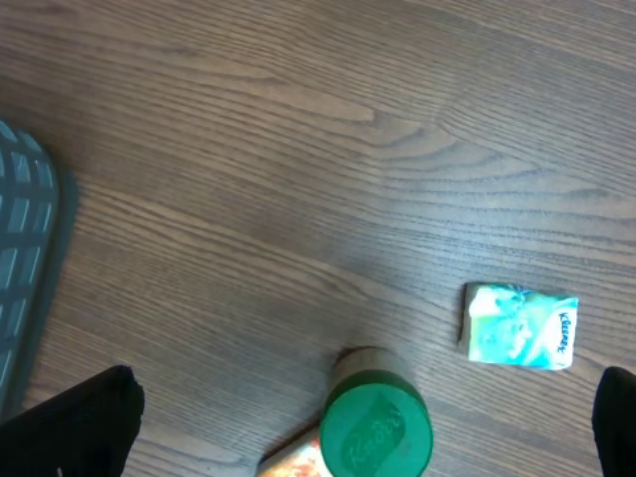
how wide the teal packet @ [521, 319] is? 52 mm
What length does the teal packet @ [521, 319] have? 75 mm
